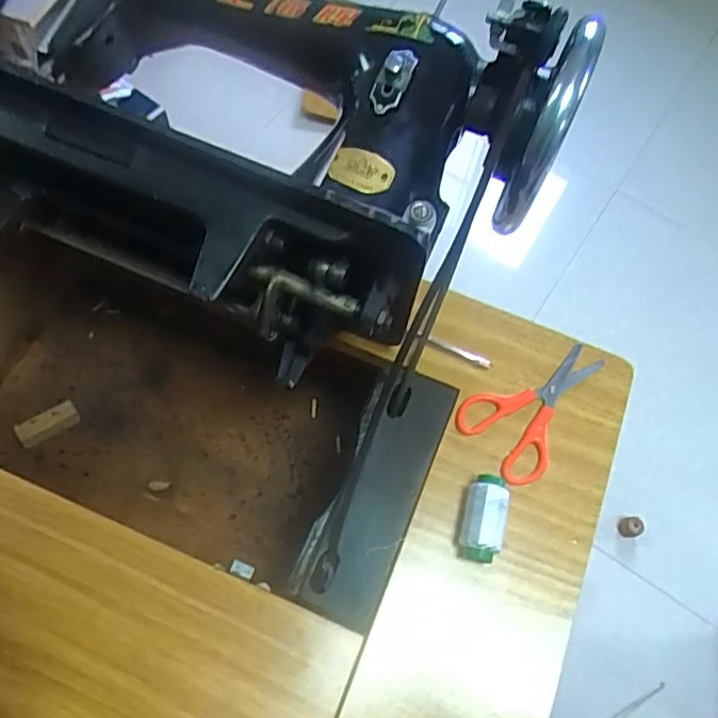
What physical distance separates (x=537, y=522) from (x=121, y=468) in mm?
401

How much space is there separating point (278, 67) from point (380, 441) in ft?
0.873

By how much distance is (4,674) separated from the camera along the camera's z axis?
0.353 metres

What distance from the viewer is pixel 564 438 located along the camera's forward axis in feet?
1.412

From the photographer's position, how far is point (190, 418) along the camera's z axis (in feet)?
2.071

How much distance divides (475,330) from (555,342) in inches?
2.46

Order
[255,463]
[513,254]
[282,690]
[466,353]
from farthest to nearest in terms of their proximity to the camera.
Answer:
[513,254] > [255,463] > [466,353] > [282,690]

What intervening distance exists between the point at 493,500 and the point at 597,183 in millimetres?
1198

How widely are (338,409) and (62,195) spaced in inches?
13.83

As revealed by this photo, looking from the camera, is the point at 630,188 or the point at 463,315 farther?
the point at 630,188

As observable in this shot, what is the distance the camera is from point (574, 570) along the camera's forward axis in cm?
39.8

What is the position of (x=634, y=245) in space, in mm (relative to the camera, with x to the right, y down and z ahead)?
(623, -257, 1367)

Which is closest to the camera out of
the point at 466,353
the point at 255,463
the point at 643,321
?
the point at 466,353

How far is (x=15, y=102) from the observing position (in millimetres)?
314

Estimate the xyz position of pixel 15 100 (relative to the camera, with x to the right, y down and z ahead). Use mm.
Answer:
(-178, -134, 314)

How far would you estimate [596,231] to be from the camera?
4.524 feet

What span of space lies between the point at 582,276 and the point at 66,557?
1.224 meters

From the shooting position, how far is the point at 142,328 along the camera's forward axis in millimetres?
661

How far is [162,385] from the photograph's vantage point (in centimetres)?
65.4

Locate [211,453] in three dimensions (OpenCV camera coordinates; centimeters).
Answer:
(-15.1, 9.7, 62.1)

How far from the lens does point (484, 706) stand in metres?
0.367

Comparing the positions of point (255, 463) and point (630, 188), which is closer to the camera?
point (255, 463)

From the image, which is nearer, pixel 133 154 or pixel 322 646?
pixel 133 154
